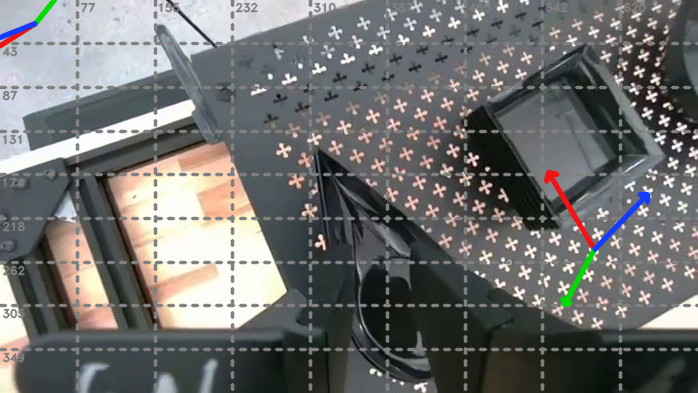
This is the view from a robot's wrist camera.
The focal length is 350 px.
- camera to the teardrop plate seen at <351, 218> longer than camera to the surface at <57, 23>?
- No.
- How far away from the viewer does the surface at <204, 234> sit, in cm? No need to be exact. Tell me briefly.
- The surface at <204, 234> sits 29 centimetres from the camera.
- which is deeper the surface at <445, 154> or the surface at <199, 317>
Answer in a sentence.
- Of the surface at <445, 154> and the surface at <199, 317>, the camera is farther from the surface at <199, 317>.
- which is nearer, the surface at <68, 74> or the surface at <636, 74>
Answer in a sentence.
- Comparing how far the surface at <68, 74> and the surface at <636, 74> are from the camera, the nearer is the surface at <636, 74>.
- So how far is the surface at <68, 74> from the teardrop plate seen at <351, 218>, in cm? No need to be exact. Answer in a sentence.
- The surface at <68, 74> and the teardrop plate seen at <351, 218> are 131 centimetres apart.
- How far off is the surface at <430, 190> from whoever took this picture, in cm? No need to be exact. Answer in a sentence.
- The estimated depth of the surface at <430, 190> from the camera is 18 centimetres.
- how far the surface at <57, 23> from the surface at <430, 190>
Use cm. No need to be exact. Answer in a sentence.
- In the real scene, the surface at <57, 23> and the surface at <430, 190> are separated by 141 centimetres, point to point.
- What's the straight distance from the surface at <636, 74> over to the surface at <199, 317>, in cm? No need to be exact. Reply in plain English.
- Straight-line distance, the surface at <636, 74> to the surface at <199, 317>: 34 centimetres.
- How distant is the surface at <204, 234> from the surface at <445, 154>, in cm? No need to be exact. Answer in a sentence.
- Measured point to point, the surface at <445, 154> and the surface at <204, 234> are 20 centimetres apart.
